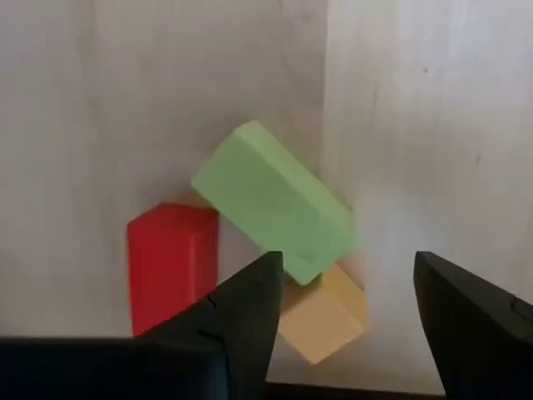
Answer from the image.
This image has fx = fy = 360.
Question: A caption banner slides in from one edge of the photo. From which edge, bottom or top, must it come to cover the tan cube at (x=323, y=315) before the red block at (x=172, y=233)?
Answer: bottom

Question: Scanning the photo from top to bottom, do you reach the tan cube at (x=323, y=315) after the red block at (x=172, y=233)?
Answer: yes

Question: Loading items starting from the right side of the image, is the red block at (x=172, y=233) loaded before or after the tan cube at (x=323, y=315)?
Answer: after

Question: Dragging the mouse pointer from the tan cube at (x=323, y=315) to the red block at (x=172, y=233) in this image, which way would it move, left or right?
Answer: left

